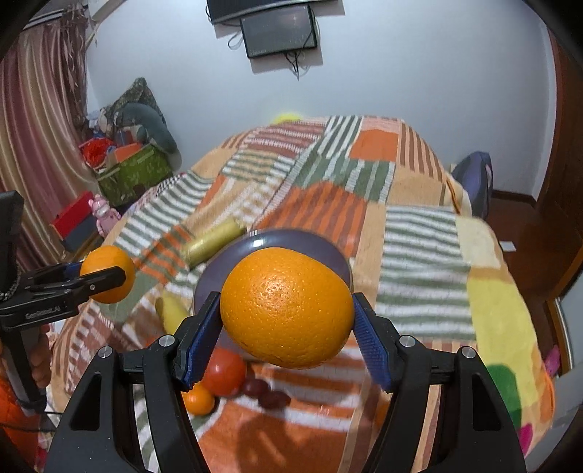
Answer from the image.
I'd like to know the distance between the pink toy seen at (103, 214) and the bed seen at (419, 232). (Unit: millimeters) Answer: ~1117 millimeters
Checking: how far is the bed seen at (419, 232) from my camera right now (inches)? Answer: ~11.5 inches
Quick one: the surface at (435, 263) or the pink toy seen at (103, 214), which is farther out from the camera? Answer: The pink toy seen at (103, 214)
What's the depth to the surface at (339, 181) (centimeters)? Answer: ~41.0 centimeters
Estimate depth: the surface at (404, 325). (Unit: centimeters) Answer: ~20.6 centimeters
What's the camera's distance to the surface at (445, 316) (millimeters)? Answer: ~195 millimeters
